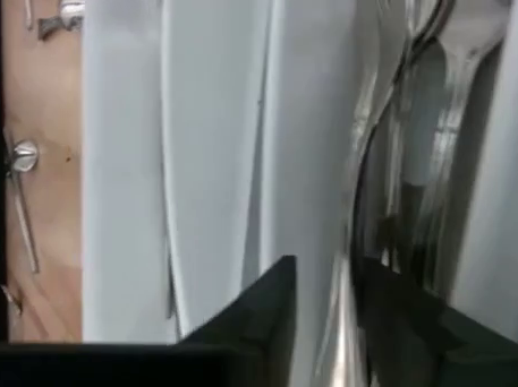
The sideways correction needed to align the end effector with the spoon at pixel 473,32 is 2.7 centimeters to the right.
